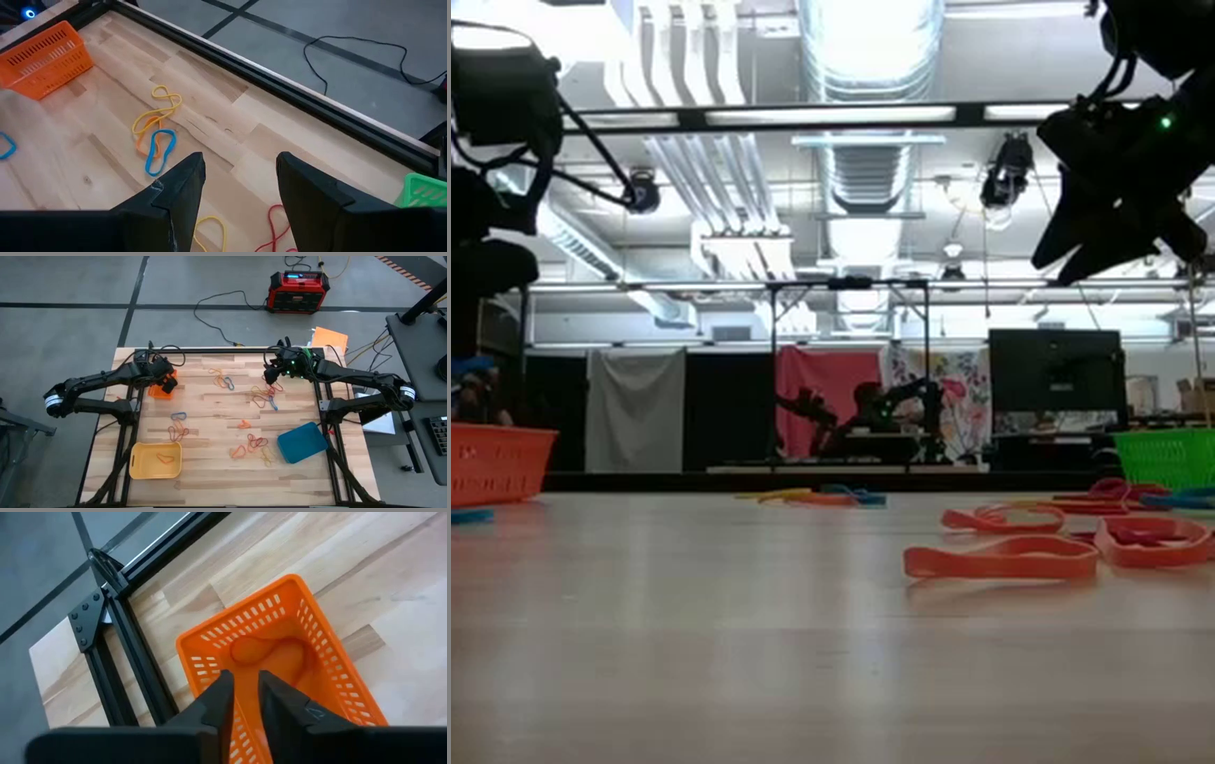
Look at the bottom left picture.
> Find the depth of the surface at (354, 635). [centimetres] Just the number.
19.9
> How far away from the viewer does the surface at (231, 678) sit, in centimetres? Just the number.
9.6
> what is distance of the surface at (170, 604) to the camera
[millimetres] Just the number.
267
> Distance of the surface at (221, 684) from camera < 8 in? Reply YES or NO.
YES
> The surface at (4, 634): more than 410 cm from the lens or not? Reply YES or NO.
NO
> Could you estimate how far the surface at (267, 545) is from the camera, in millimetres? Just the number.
237
